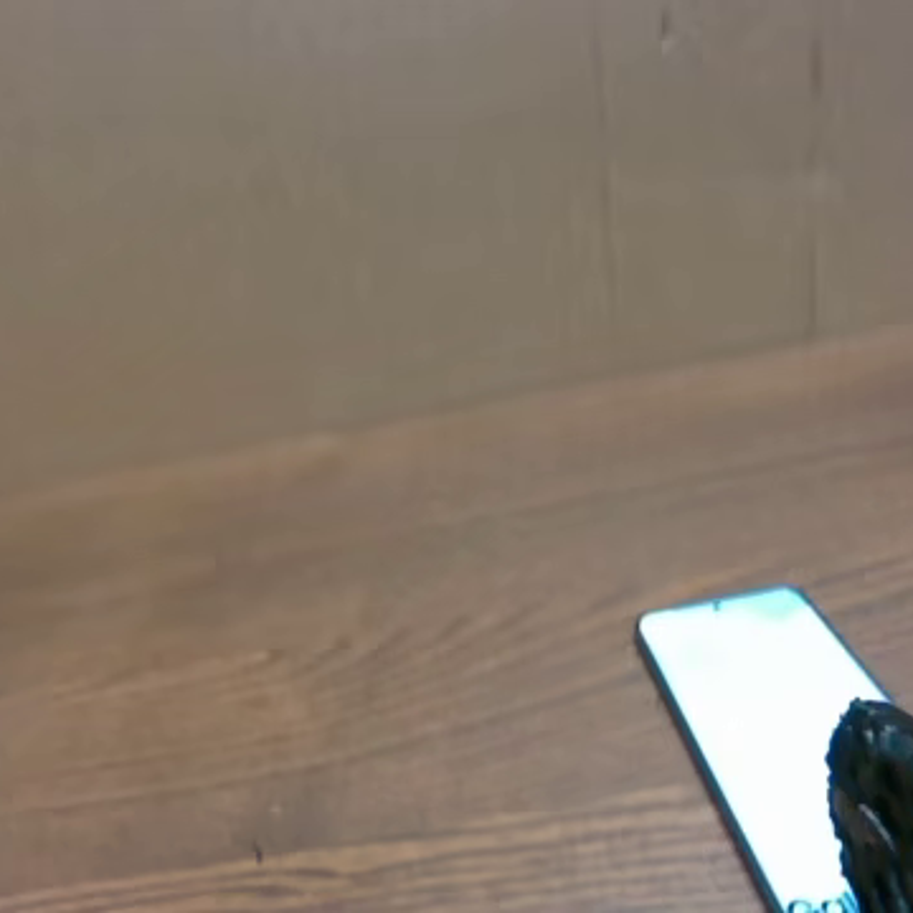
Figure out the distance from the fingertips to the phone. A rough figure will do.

0.28 metres.

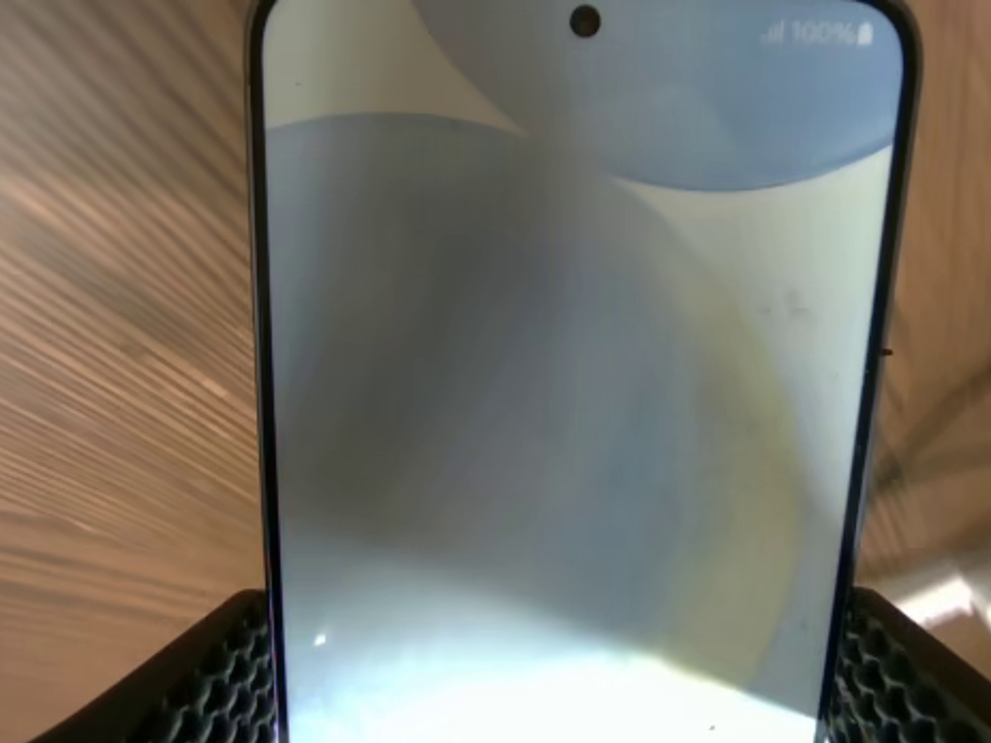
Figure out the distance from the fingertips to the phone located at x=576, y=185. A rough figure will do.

0.06 metres.

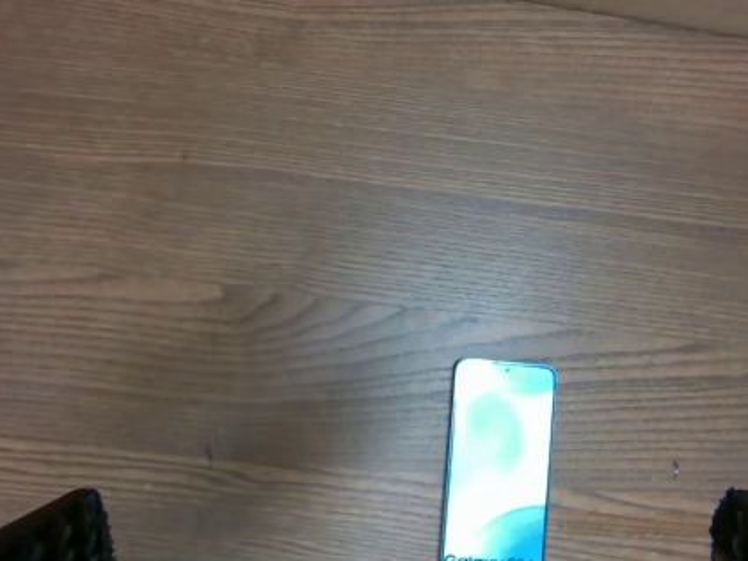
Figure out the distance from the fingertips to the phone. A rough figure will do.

0.34 metres.

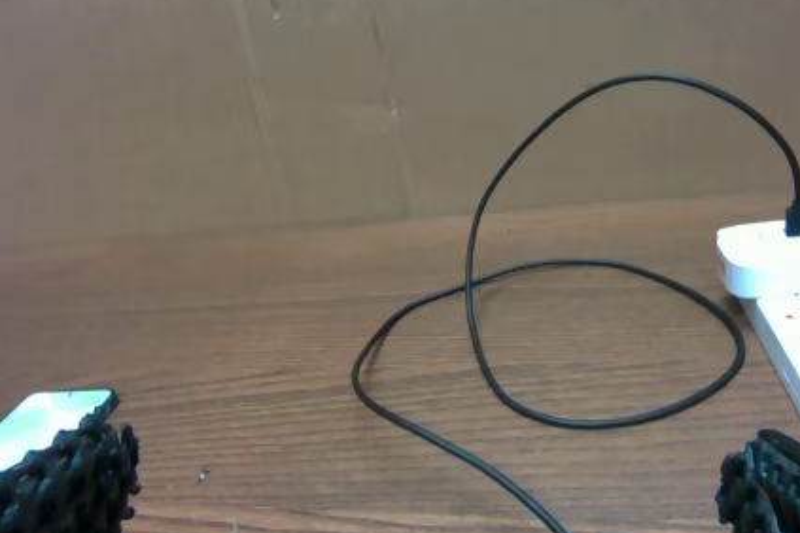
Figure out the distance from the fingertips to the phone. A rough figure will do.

0.44 metres.

